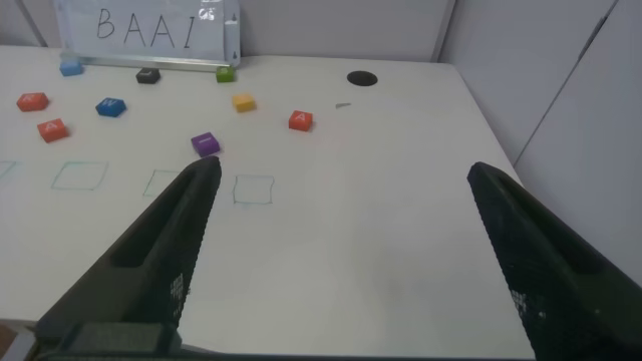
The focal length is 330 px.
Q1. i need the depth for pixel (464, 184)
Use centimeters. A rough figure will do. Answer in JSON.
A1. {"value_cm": 44}

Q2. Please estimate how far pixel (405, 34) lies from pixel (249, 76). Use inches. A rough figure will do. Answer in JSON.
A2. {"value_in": 13}

